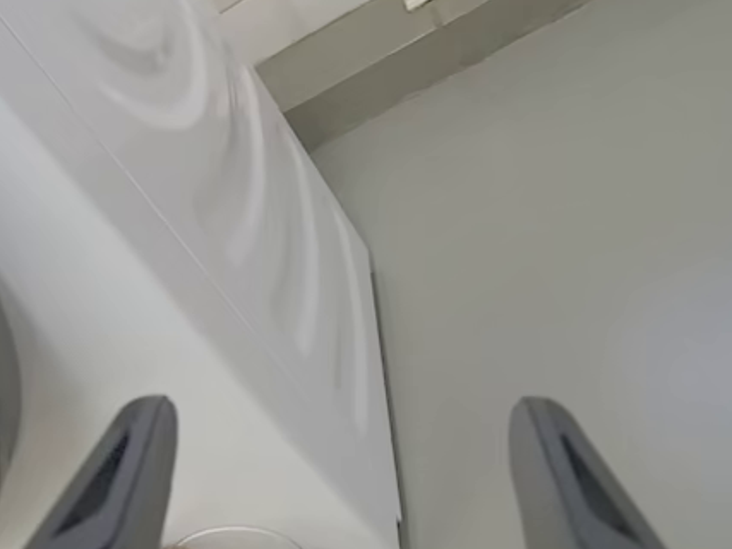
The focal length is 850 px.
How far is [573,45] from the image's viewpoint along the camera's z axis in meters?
1.04

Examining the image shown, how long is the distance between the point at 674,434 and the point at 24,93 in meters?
0.46

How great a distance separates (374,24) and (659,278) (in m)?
0.65

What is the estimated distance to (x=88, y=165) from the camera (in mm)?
420

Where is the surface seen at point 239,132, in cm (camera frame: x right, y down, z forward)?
(-10.1, -11.2, 66.6)

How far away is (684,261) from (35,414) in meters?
0.50

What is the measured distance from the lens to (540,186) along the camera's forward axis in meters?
0.87

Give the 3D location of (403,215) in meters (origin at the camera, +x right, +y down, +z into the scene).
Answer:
(0.041, -0.067, 0.958)

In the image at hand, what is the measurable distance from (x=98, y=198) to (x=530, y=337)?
1.365ft

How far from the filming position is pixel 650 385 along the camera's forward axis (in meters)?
0.62

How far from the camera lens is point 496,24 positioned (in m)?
1.12

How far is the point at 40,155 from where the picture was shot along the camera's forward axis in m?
0.39

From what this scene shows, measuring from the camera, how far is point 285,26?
4.101 ft

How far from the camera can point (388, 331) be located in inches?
32.55

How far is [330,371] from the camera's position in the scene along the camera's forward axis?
2.034 feet

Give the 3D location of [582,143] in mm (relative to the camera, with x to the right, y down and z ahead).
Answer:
(221, -135, 887)

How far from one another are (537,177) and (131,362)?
53.8 centimetres
